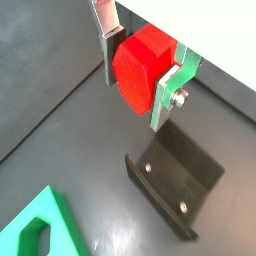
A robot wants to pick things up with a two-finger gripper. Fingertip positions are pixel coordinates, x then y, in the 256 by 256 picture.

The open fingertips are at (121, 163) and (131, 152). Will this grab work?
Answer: No

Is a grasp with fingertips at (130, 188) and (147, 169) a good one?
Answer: Yes

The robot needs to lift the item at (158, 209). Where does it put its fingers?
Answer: [[148, 210], [160, 191]]

